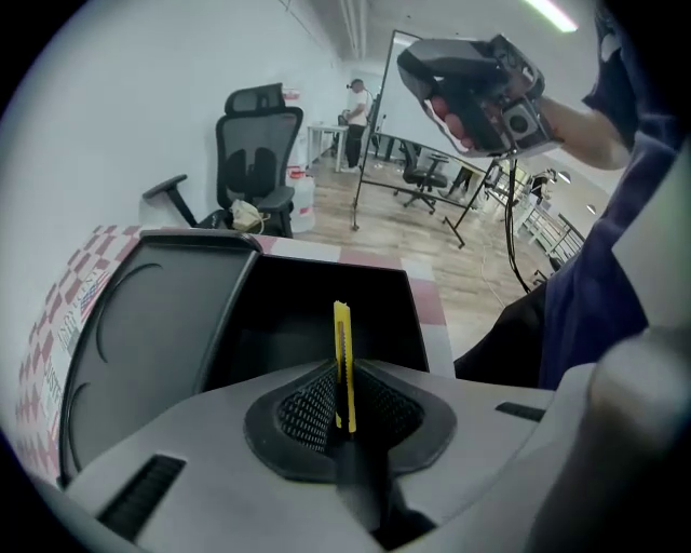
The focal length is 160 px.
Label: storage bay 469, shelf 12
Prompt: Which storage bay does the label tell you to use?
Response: Bay 469

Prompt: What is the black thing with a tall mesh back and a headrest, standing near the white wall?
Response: It is an office chair.

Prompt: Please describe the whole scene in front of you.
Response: Your gripper holds a thin yellow item over an open black container on a table with a red and white checked cover. Behind it is a bright room with a wood-look floor, office chairs and a whiteboard on a stand. One person at the right holds a handheld device, and another stands further back.

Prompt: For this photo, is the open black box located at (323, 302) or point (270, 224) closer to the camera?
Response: Looks like the open black box located at (323, 302).

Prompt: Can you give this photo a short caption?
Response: Gripper working at an office table

